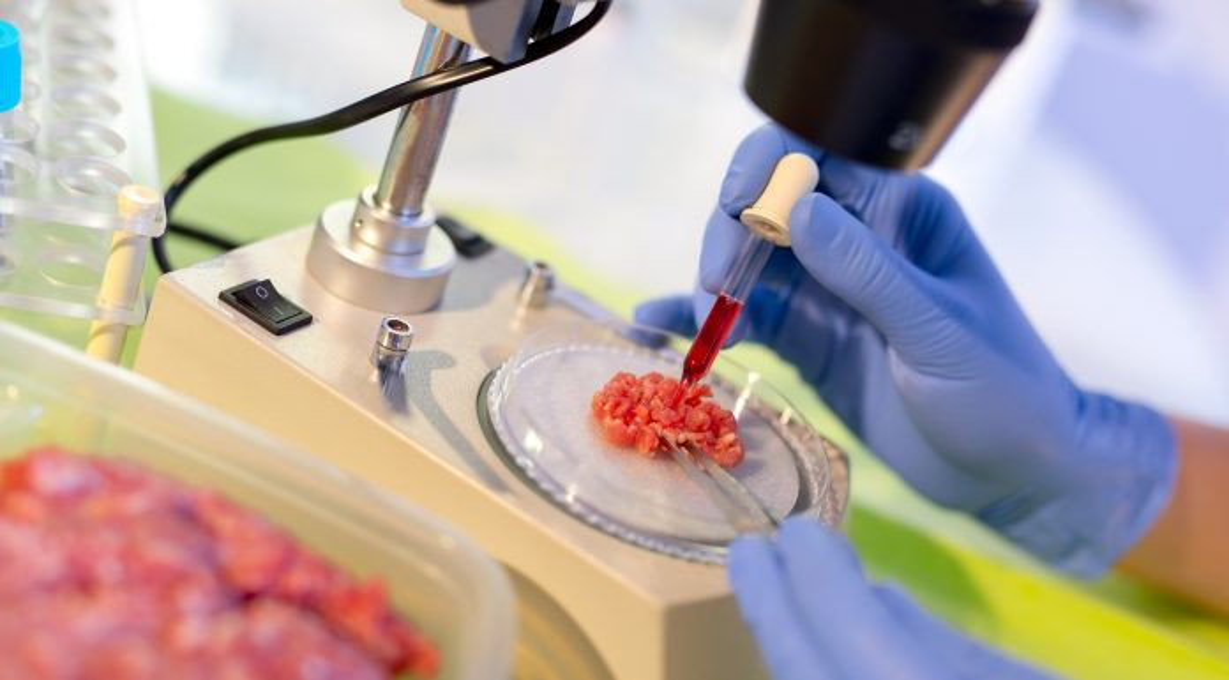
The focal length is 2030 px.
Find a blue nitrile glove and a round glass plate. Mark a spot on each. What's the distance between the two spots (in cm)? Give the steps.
Blue nitrile glove: at (934, 359), depth: about 57.5 cm
Round glass plate: at (640, 481), depth: about 49.9 cm
Gap across the image: about 8.9 cm
Depth gap = 57.5 - 49.9 = 7.6 cm
Total distance = sqrt(gap across the image^2 + depth gap^2) = sqrt(8.9^2 + 7.6^2) = 11.7 cm
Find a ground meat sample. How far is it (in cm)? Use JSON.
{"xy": [666, 417], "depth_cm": 50.7}
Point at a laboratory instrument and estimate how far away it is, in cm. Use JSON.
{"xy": [751, 256], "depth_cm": 53.8}
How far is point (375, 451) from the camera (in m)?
0.493
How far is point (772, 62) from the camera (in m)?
0.439
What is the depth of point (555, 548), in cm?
47.5
